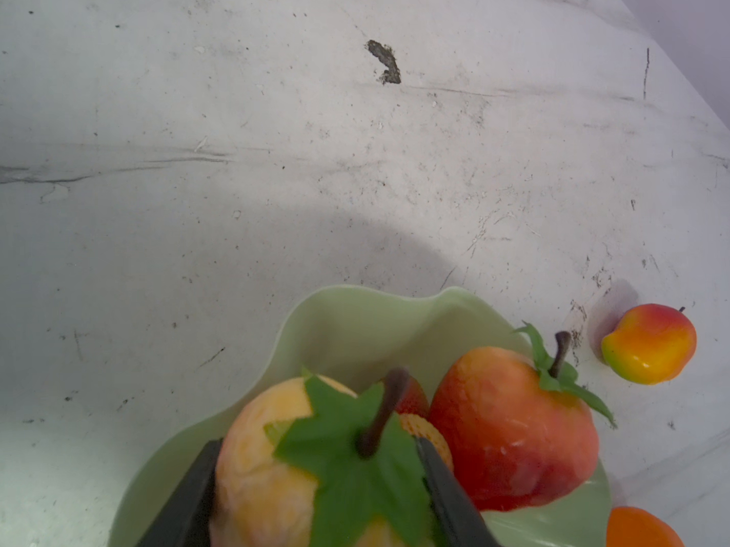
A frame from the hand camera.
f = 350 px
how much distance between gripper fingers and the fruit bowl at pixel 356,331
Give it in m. about 0.058m
